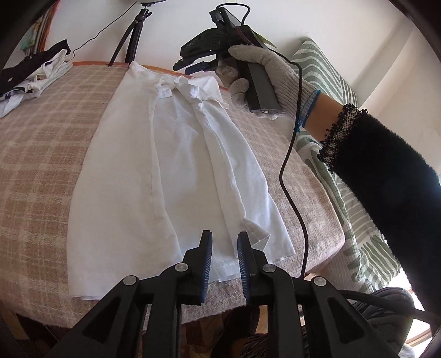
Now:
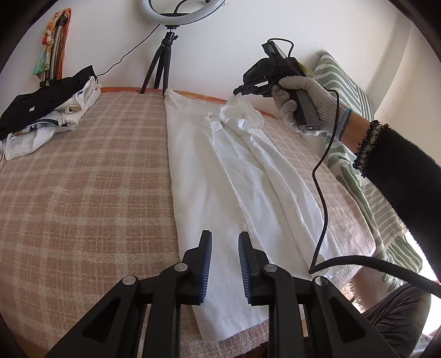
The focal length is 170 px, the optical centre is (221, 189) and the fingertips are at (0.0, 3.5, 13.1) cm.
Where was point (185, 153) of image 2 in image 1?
[117, 111]
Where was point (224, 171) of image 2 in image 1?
[150, 128]
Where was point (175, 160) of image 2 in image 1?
[106, 117]
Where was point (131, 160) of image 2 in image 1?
[71, 118]
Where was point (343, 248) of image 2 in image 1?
[295, 232]
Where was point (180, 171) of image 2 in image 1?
[103, 126]
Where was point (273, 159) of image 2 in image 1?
[219, 125]
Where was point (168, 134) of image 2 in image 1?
[113, 96]
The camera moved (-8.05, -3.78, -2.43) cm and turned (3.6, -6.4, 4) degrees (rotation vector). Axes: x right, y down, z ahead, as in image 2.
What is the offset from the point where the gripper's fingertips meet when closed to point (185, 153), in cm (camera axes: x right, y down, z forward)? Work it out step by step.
Same point in image 1: (117, 111)
Lens distortion: too large to triangulate
Estimated depth ≈ 24.4 cm
Right of the camera ≈ -5.4 cm
Down from the camera ≈ -5.4 cm
Offset = (right, down, depth) − fingertips = (-5.4, -5.4, 24.4) − (0.0, 3.5, 13.1) = (-5.4, -8.9, 11.3) cm
Would closing now pinch that exact spot? no
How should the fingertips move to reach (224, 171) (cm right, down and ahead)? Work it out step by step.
Same point in image 1: (150, 128)
Lens distortion: too large to triangulate
Estimated depth ≈ 24.6 cm
Right of the camera = (x − centre x) × depth / focal length = (224 − 221) × 24.6 / 170 = 0.4 cm
Down from the camera = (y − centre y) × depth / focal length = (171 − 189) × 24.6 / 170 = -2.6 cm
Offset = (right, down, depth) − fingertips = (0.4, -2.6, 24.6) − (0.0, 3.5, 13.1) = (0.4, -6.1, 11.5) cm
Would closing now pinch that exact spot? no
